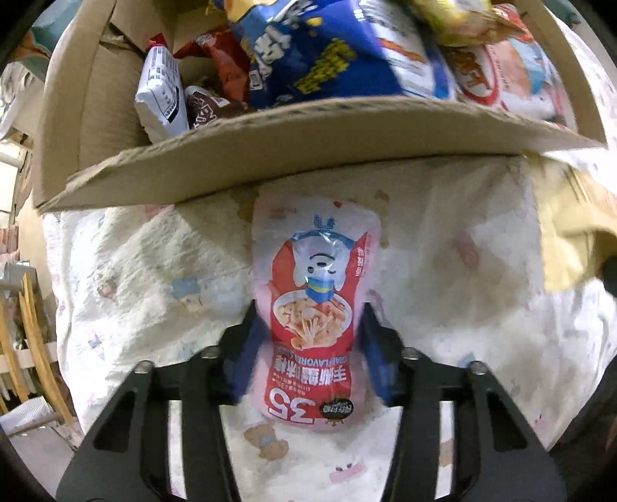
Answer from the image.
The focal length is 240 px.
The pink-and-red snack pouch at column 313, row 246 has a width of 46 millimeters.
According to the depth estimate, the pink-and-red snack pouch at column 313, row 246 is 102 millimeters from the camera.
